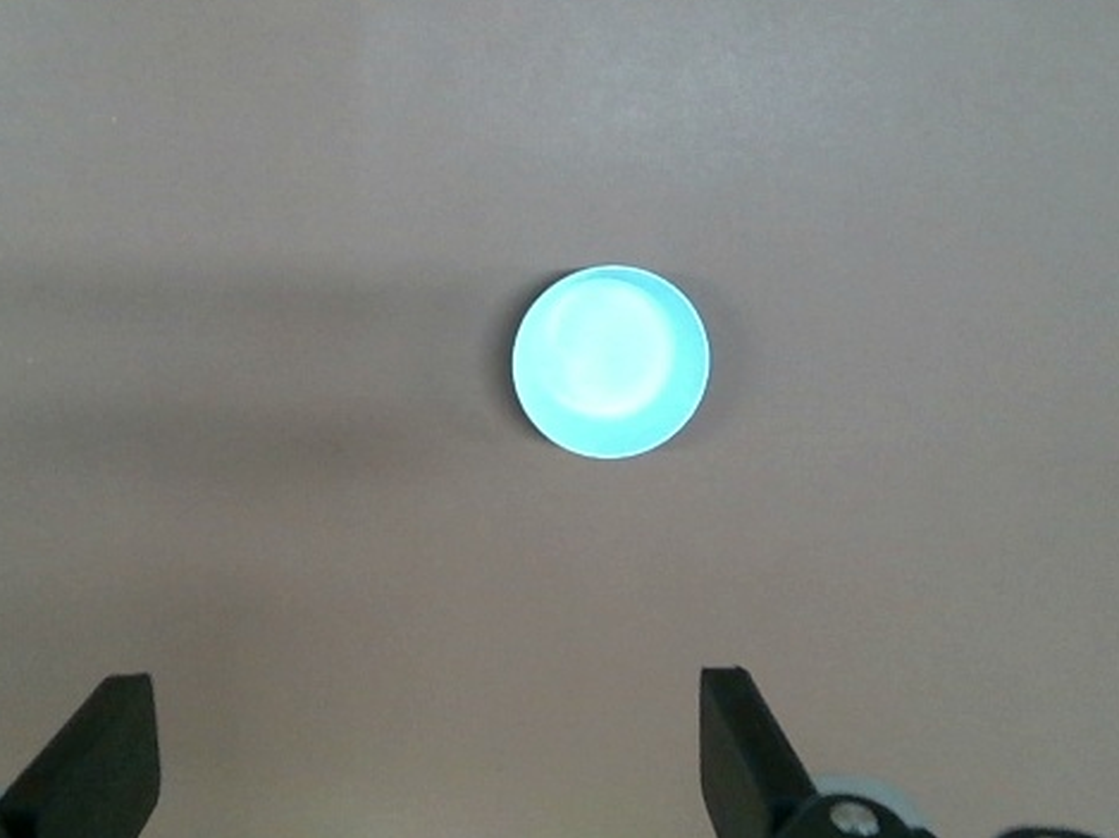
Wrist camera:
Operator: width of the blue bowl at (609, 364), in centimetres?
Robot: About 12.3 centimetres
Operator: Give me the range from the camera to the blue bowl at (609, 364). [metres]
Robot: About 0.593 metres
